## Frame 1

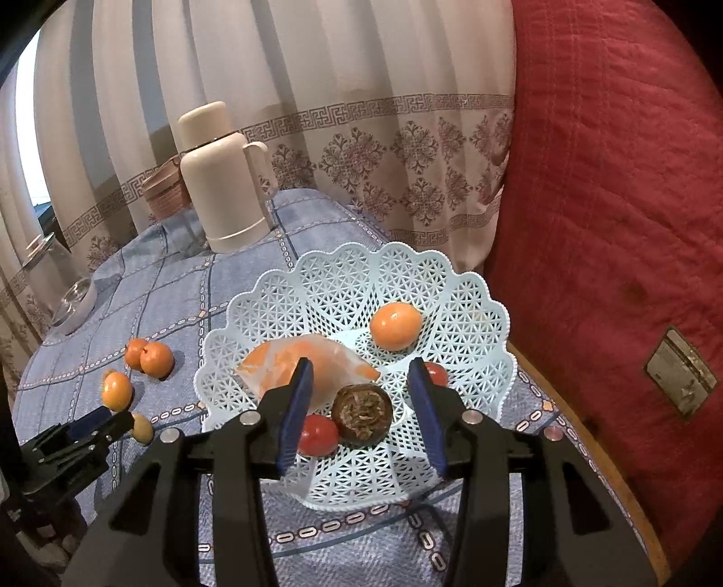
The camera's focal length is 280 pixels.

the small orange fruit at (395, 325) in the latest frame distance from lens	208 millimeters.
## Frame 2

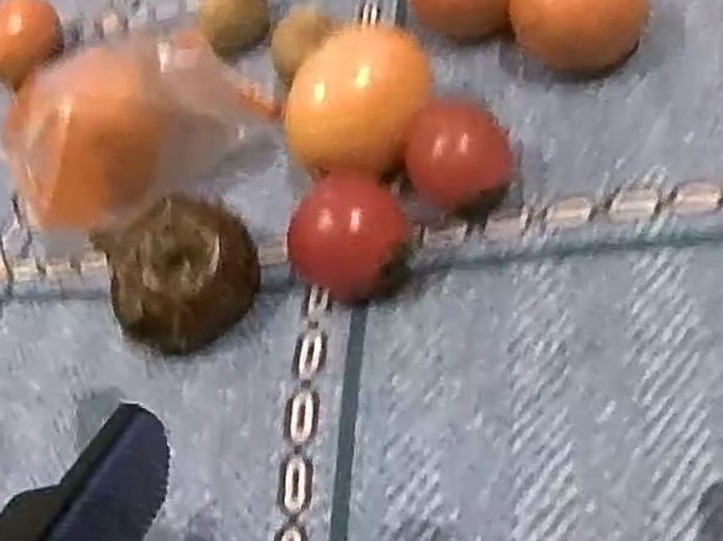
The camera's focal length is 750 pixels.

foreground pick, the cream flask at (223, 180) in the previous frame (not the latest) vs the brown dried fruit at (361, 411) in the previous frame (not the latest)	The brown dried fruit.
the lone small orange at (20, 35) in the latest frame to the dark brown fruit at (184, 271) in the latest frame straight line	187 millimeters.
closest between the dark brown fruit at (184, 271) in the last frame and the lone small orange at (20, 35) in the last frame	The dark brown fruit.
